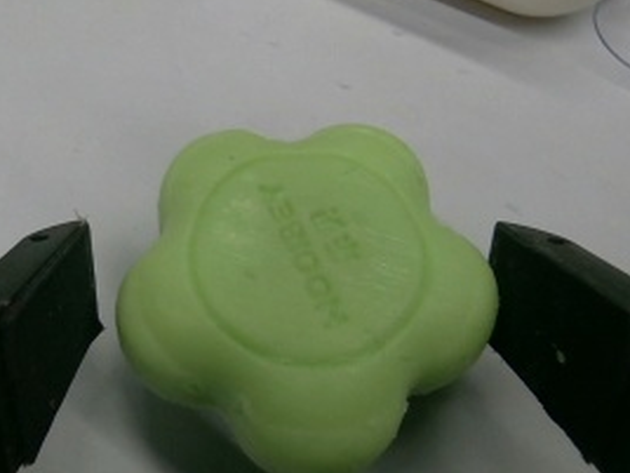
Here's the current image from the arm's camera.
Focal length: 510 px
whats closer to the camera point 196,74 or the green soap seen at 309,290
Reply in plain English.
Checking point 196,74 against the green soap seen at 309,290, the one with less depth is the green soap seen at 309,290.
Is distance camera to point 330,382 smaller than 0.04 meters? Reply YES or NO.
NO
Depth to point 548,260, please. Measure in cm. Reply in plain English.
In this image, the depth of point 548,260 is roughly 8.3 centimeters.
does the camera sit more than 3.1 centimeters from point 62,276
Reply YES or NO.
YES
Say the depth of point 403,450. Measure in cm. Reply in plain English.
The estimated depth of point 403,450 from the camera is 10.5 centimeters.
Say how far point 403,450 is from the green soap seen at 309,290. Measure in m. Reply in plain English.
The Euclidean distance from point 403,450 to the green soap seen at 309,290 measures 0.046 meters.
